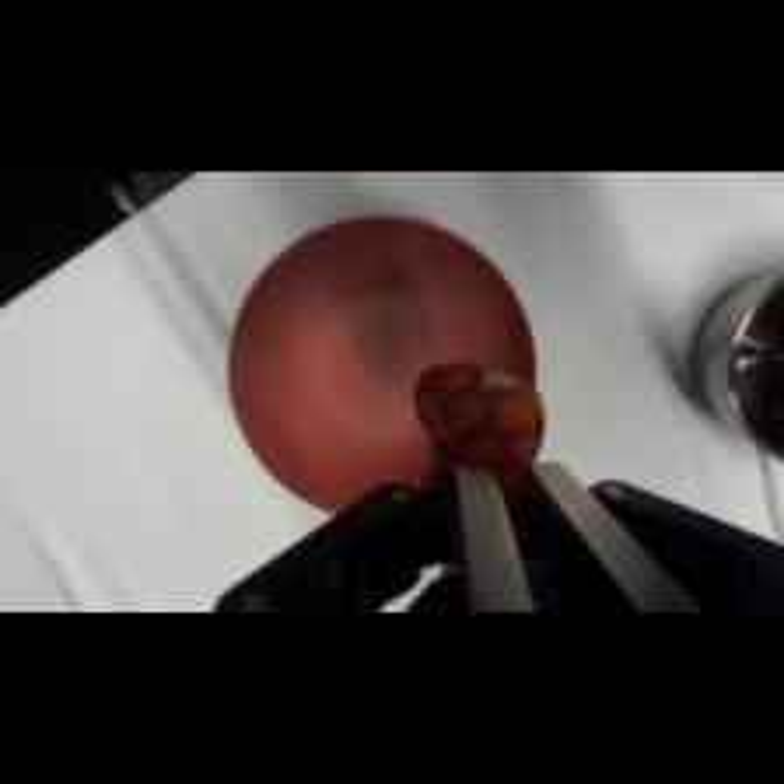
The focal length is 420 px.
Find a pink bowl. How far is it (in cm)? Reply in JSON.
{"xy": [341, 376], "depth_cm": 29.5}
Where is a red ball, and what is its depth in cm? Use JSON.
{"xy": [477, 414], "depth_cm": 12.6}
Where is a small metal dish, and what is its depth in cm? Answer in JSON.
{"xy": [750, 358], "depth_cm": 29.7}
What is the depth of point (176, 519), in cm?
32.1
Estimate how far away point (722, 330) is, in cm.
26.1
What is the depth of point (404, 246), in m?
0.250
